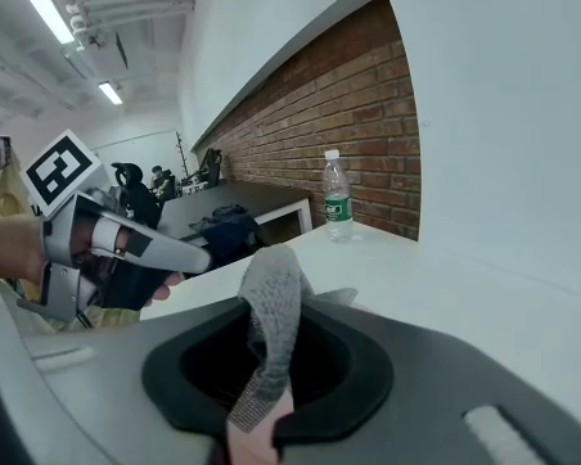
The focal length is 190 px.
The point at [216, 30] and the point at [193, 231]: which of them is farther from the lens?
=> The point at [216, 30]
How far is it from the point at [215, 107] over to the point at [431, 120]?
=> 1.765 metres
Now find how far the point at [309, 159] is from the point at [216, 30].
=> 1.265 metres
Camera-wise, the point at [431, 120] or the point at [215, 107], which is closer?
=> The point at [431, 120]
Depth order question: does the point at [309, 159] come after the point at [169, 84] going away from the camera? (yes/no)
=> No
